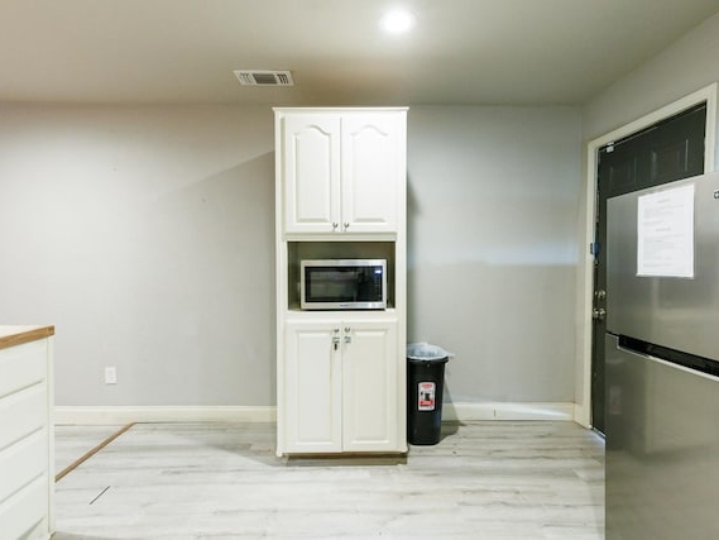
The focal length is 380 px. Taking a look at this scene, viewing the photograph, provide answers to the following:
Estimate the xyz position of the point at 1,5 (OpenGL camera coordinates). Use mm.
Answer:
(-1670, 1234, -1778)

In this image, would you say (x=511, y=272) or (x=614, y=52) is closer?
(x=614, y=52)

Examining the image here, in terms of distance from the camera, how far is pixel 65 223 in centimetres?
294

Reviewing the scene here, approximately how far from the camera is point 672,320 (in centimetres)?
125

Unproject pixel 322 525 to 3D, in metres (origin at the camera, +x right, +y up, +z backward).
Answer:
(-0.18, -1.23, -1.83)

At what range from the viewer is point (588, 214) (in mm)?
2844

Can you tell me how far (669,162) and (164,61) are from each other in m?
2.98

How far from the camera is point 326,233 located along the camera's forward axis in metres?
2.35

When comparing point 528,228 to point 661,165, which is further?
point 528,228

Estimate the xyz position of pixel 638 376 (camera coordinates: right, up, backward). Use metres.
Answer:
(1.02, -0.39, -1.38)

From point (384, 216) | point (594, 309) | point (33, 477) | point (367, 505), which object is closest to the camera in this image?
point (33, 477)

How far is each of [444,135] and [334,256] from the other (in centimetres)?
127

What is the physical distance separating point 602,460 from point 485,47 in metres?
2.61

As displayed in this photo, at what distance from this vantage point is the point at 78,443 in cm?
267

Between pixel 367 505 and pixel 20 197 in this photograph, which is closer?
pixel 367 505

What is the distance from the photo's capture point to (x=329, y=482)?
218 centimetres

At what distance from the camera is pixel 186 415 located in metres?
2.98

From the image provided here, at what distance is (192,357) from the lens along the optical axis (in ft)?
9.80

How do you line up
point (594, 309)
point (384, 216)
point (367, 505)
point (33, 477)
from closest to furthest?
point (33, 477) < point (367, 505) < point (384, 216) < point (594, 309)

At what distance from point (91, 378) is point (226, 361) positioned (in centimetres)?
106

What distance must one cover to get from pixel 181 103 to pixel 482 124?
7.61 ft

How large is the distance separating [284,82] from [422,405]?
236 centimetres

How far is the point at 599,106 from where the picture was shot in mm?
2735
